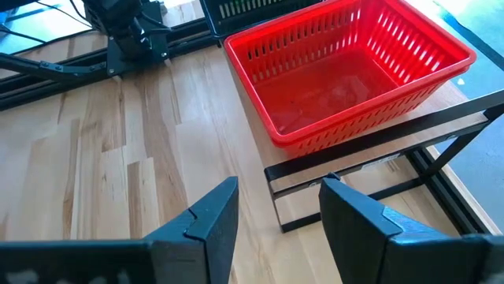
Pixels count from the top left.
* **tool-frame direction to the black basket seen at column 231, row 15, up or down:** up
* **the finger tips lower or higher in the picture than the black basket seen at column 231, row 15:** lower
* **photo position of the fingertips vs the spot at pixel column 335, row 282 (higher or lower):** higher
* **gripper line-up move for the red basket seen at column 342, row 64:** right by 76 mm and up by 38 mm
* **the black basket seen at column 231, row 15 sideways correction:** left by 43 mm
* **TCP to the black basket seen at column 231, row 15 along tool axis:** 266 mm
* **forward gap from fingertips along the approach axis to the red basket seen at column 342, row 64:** 176 mm
